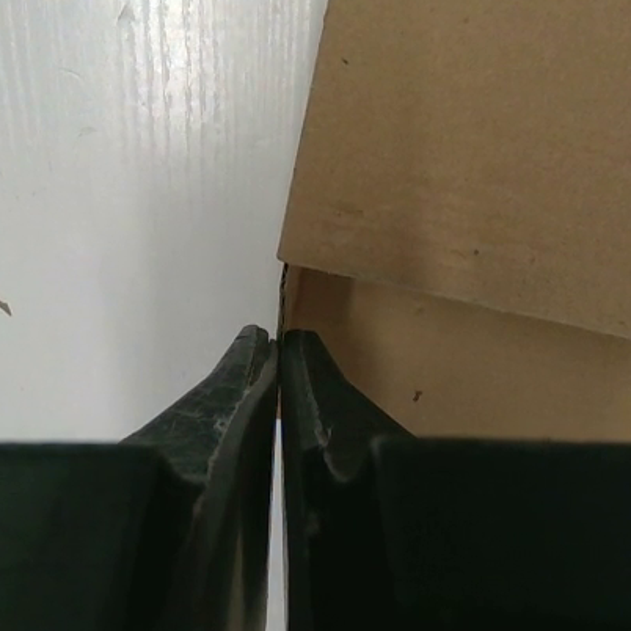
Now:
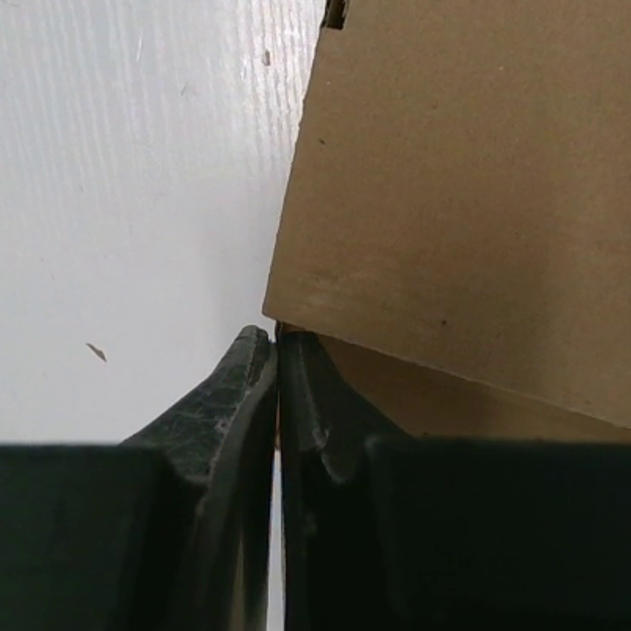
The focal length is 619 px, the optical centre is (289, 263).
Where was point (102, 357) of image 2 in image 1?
[7, 310]
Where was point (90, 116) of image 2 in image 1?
[8, 35]
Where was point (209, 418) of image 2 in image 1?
on the gripper
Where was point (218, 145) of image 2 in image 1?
[158, 77]
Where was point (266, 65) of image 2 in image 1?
out of view
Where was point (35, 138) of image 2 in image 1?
out of view
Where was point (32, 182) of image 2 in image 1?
out of view
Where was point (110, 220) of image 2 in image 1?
[26, 155]
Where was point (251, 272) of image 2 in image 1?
[186, 218]
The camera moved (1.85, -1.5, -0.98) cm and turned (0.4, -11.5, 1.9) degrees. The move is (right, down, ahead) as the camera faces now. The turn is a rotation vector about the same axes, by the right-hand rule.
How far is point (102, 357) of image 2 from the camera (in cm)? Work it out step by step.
Same point in image 1: (7, 310)
Lens distortion: small
With the camera's turn undone = (7, 310) rotated by (-0.4, 11.5, -1.9) degrees = (148, 318)
Shift in x = 148 − 102 = 46 px
Pixels from centre = 148 − 289 = -141 px
Depth = (focal length × move right − pixels from centre × move ahead) ÷ shift = (619 × 1.85 − (-141) × (-0.98)) ÷ 46 = (1145.15 − 138.18) ÷ 46 = 1006.97 ÷ 46 = 21.9 cm
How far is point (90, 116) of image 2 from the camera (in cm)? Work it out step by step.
Same point in image 1: (8, 35)
Lens distortion: small
With the camera's turn undone = (8, 35) rotated by (-0.4, 11.5, -1.9) degrees = (141, 62)
Shift in y = 62 − 116 = -54 px
Pixels from centre = 62 − 263 = -201 px
Depth = (focal length × move down − pixels from centre × move ahead) ÷ shift = (619 × (-1.5) − (-201) × (-0.98)) ÷ (-54) = (-928.5 − 196.98) ÷ (-54) = -1125.48 ÷ (-54) = 20.8 cm
